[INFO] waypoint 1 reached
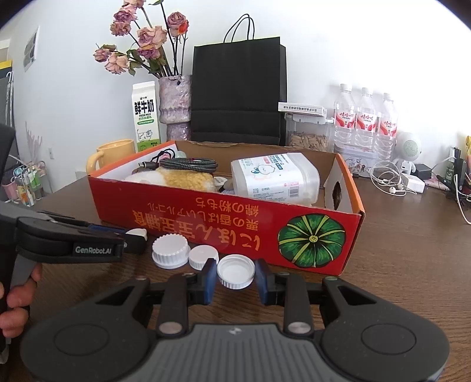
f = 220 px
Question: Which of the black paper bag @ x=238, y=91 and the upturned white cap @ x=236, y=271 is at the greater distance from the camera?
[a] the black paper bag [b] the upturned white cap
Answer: [a] the black paper bag

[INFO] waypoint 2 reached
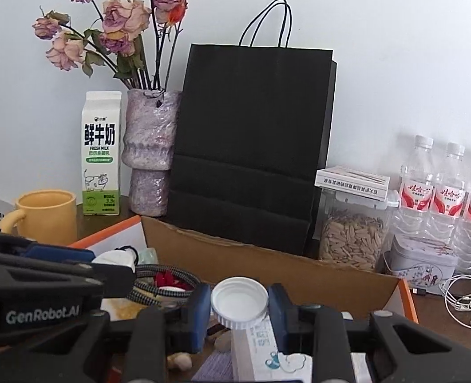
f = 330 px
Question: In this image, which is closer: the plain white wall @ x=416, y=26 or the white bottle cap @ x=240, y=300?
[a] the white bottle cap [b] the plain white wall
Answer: [a] the white bottle cap

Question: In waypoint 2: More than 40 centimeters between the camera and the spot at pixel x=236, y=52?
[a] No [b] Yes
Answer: [b] Yes

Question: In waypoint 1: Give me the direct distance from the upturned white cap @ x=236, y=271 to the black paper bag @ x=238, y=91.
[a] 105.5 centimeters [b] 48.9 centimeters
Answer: [b] 48.9 centimeters

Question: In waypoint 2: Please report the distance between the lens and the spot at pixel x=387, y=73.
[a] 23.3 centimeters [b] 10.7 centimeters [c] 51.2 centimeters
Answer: [c] 51.2 centimeters

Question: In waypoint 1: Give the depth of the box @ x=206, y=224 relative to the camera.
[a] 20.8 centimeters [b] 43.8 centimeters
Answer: [a] 20.8 centimeters

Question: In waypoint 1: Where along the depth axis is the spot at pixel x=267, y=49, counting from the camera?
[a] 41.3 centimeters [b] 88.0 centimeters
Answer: [a] 41.3 centimeters

